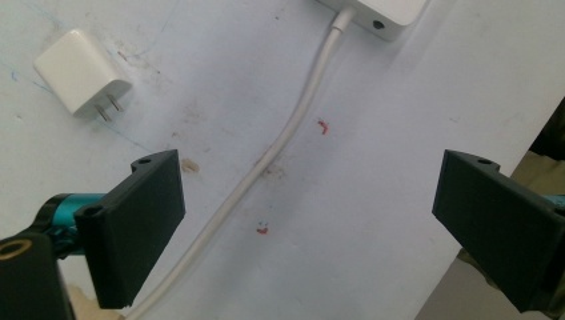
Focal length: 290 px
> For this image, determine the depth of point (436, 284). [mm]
232 millimetres
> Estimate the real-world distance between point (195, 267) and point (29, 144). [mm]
175 millimetres
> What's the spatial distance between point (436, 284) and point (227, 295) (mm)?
171 millimetres
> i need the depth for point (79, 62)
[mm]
211 millimetres
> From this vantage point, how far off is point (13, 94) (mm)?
242 millimetres
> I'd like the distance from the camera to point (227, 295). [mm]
241 millimetres
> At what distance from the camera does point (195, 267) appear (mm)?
241 millimetres
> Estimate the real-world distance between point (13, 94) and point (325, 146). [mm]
265 millimetres
